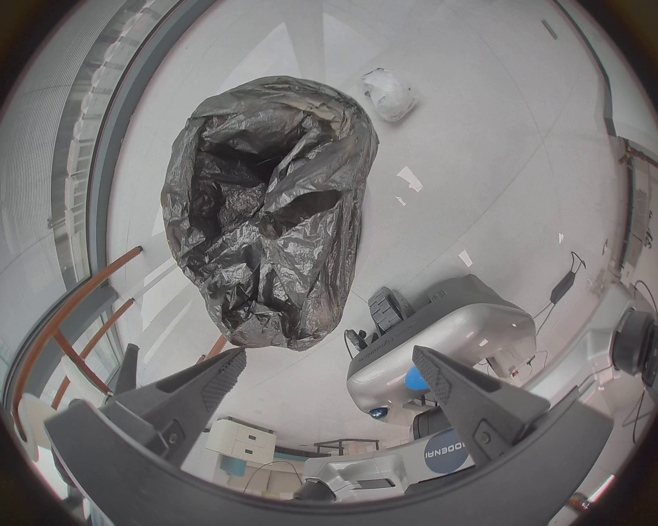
Is the camera closer to the surface at x=442, y=300 than to the surface at x=281, y=386? Return a boolean.
Answer: true
Quick one: depth of the surface at x=467, y=140?
Answer: 0.296 meters or so.
Which object, the surface at x=224, y=118 or the surface at x=352, y=373, has more distance to the camera?
Answer: The surface at x=352, y=373 is further.
